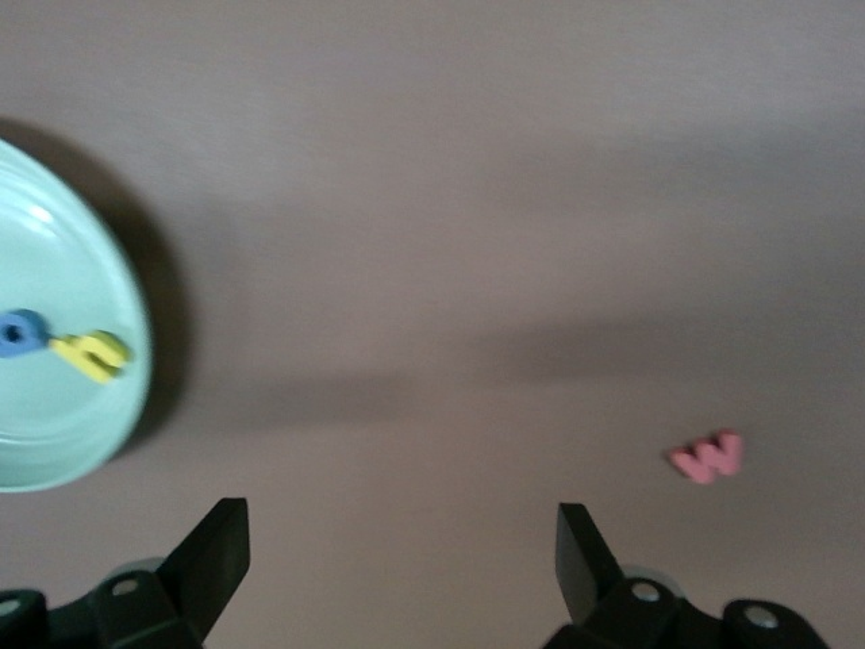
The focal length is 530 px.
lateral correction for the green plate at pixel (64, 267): Left: 7 inches.
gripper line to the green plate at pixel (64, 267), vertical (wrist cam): Up: 3 inches.
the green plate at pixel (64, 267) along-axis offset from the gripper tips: 5 inches.
